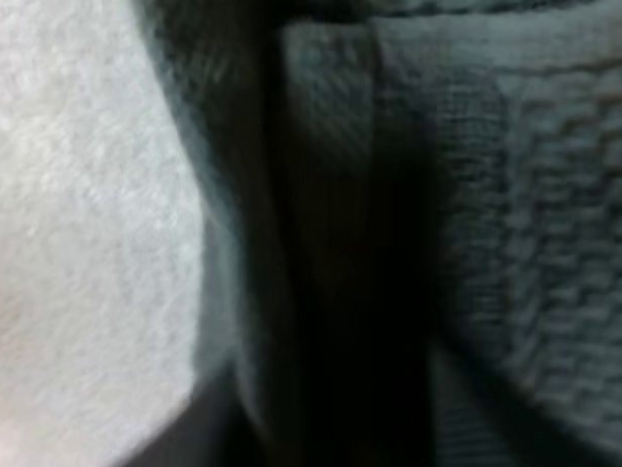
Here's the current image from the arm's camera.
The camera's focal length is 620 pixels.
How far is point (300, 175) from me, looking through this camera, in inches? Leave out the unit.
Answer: 4.4
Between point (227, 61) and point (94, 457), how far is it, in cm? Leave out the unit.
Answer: 20.8
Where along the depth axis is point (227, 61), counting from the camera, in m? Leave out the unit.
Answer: 0.107
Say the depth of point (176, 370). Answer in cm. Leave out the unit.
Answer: 21.3
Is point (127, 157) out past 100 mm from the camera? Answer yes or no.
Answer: yes
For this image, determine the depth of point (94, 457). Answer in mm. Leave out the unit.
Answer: 258
